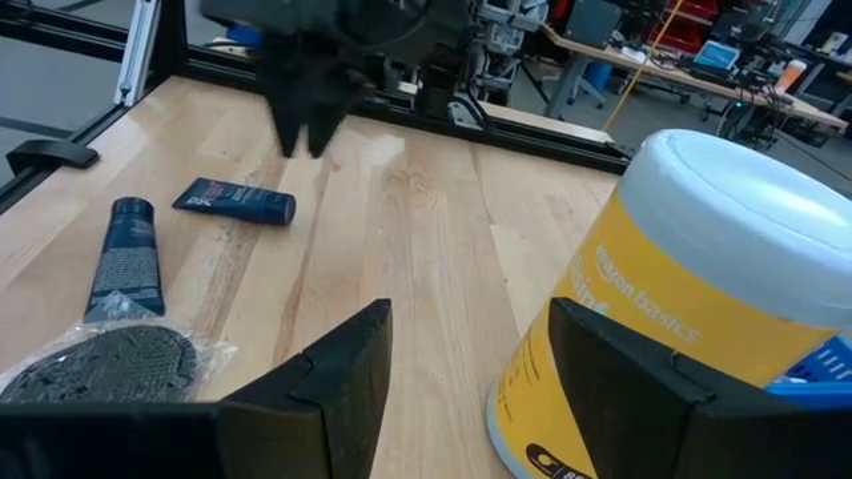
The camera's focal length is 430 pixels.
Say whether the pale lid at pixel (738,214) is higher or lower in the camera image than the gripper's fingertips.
Higher
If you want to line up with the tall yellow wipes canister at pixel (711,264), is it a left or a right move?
Right
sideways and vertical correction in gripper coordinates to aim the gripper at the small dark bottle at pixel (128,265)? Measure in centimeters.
22cm to the left, 7cm down
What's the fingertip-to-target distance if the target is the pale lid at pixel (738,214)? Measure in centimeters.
11cm
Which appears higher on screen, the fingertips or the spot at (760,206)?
The spot at (760,206)
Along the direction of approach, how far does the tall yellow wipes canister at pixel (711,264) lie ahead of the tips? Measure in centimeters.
5cm
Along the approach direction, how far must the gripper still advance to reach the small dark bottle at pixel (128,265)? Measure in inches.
7in
